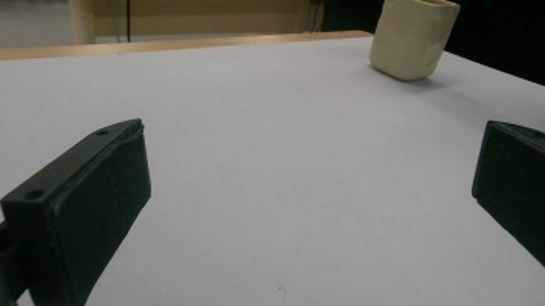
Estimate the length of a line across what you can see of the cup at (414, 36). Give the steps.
Real span: about 9.5 cm
Endpoints: (378, 25), (443, 46)
Apparent span = sqrt((443 - 378)^2 + (46 - 25)^2) = 68 px
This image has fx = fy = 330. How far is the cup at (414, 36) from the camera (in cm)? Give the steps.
Depth = focal length * real span / apparent span = 330 * 9.5 / 68 = 46.1 cm
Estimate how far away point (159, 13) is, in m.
1.54
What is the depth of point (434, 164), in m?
0.30
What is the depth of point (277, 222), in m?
0.21
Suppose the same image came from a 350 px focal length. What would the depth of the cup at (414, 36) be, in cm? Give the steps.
Depth = focal length * real span / apparent span = 350 * 9.5 / 68 = 48.9 cm
